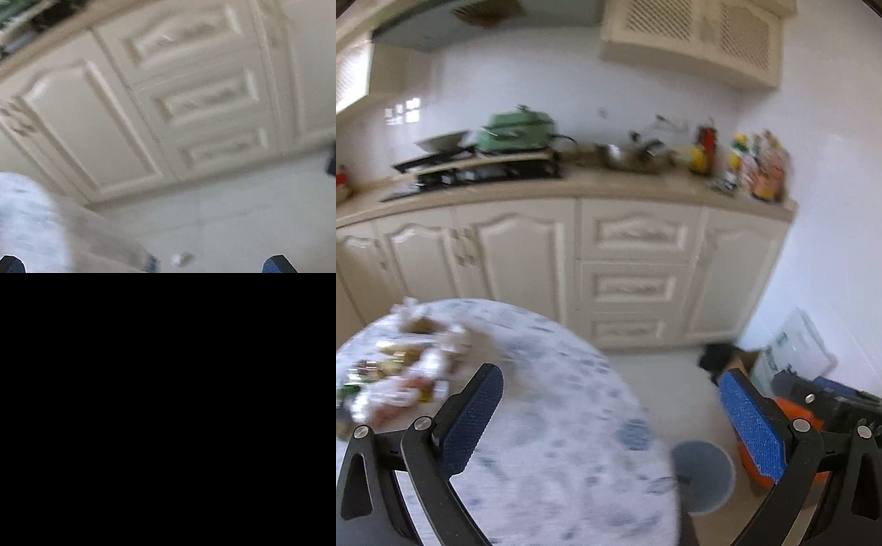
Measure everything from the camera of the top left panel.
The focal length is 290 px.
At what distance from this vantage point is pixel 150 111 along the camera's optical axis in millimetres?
893

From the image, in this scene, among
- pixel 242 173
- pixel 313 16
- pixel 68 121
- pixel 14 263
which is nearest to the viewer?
pixel 14 263

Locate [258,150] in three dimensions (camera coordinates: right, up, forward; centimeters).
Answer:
(33.1, -4.5, 101.9)

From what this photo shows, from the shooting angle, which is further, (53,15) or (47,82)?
(53,15)

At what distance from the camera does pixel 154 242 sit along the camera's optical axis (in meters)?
1.054

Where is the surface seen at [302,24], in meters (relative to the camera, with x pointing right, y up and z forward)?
(0.377, 0.321, 0.694)

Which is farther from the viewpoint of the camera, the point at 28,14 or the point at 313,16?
the point at 28,14

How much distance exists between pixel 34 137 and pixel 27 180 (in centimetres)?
62.0

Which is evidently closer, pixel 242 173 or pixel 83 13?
pixel 83 13

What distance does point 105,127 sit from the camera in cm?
93.1

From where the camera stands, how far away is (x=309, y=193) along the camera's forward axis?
3.188 feet

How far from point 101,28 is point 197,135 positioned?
467mm

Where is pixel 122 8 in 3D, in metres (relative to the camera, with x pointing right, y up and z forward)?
(-0.109, 0.327, 0.670)

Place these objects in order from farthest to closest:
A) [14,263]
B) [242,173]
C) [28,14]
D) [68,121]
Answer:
[242,173] → [68,121] → [28,14] → [14,263]

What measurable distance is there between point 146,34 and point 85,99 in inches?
11.08

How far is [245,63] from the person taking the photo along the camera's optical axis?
0.786 metres

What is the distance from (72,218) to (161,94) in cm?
58.4

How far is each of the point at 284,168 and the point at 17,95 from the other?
40.24 inches

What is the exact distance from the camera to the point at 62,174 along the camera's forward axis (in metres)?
1.081

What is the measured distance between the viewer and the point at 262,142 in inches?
39.09

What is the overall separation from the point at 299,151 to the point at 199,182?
1.443ft

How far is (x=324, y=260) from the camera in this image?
0.764 meters

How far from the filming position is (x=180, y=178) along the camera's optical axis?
1112 mm
